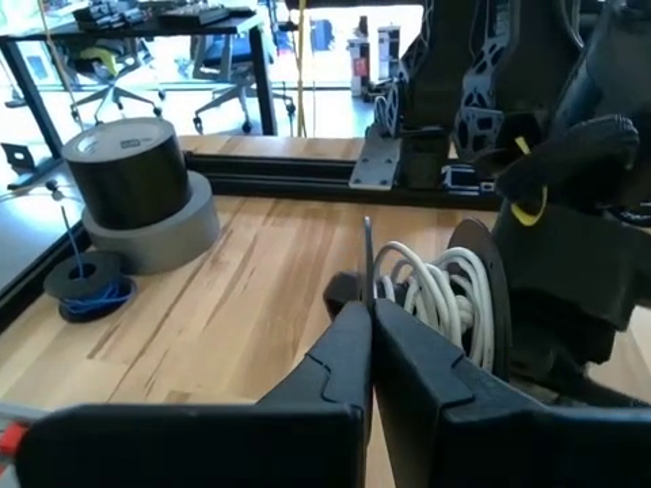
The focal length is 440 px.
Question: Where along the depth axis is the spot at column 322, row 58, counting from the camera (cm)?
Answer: Approximately 347.3 centimetres.

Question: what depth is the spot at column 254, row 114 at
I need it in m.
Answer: Approximately 2.929 metres.

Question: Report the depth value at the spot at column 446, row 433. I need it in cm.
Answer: Approximately 5.4 centimetres.

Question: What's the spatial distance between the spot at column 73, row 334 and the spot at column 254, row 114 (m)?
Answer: Approximately 2.720 metres.

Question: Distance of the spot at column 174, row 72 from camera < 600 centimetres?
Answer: Yes.

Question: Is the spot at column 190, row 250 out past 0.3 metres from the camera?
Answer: Yes.

